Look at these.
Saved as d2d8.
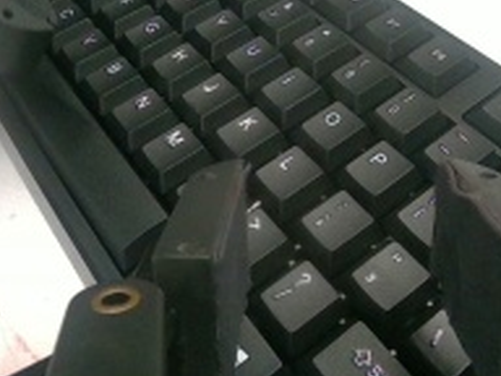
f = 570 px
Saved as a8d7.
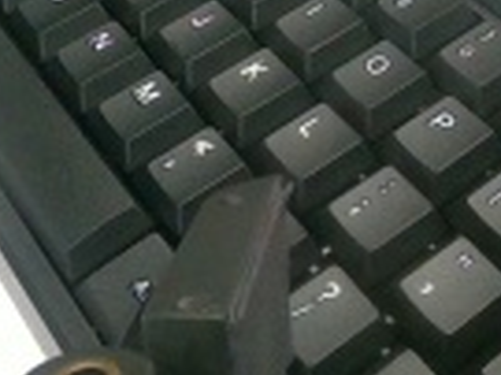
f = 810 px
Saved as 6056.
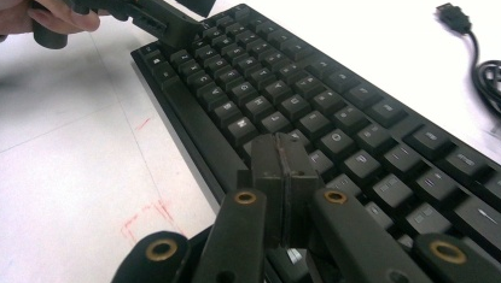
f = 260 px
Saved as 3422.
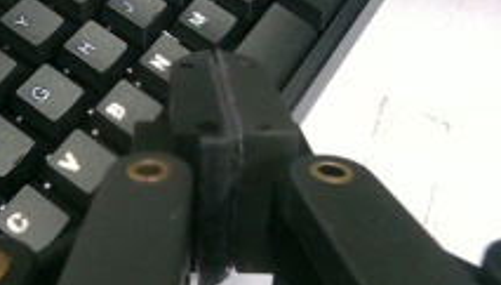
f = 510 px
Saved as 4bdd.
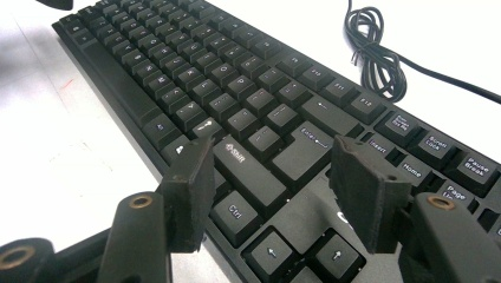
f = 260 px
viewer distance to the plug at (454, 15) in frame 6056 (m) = 0.239
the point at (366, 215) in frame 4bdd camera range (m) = 0.075
